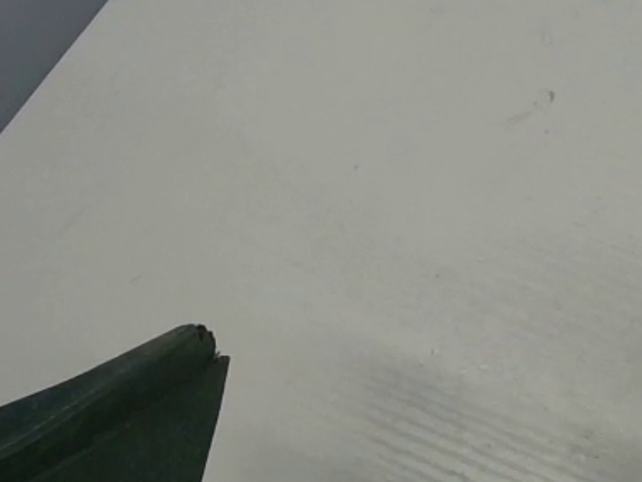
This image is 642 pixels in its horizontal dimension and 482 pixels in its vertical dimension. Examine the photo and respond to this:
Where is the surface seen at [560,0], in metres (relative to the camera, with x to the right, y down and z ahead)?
(0.094, -0.094, 0.275)

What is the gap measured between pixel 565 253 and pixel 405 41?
4.36 inches

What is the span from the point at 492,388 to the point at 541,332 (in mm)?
23

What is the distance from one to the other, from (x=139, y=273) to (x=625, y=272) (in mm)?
166

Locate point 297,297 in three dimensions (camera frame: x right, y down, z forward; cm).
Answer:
(-0.7, 1.9, 24.7)

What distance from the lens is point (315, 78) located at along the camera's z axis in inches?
11.39

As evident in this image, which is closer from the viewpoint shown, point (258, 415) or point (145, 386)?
point (145, 386)

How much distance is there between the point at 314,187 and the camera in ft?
0.871

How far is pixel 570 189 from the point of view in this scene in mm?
237

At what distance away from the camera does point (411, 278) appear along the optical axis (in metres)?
0.238

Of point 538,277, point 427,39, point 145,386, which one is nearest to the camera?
point 145,386

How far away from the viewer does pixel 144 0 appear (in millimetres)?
335

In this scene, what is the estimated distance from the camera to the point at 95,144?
0.996ft

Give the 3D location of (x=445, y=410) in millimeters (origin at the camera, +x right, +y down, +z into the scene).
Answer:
(38, 51, 215)

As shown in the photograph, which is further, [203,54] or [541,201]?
[203,54]

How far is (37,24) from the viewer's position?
35.6cm

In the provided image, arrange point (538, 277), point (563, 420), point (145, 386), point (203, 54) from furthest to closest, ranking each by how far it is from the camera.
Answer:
point (203, 54), point (538, 277), point (563, 420), point (145, 386)

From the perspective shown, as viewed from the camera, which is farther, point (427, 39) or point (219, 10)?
point (219, 10)

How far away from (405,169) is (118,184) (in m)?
0.109

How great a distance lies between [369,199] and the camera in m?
0.257

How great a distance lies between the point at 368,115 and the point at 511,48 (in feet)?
0.198

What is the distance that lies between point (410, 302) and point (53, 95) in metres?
0.180

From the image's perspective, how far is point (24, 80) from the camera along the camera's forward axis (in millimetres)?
359
